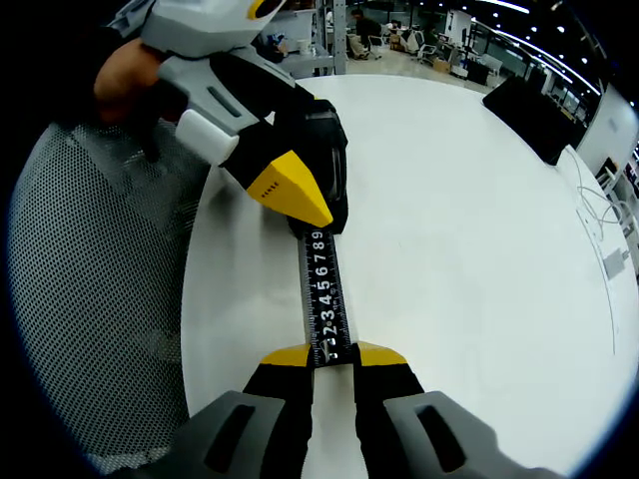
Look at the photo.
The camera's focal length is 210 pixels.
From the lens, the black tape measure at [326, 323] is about twelve centimetres away.
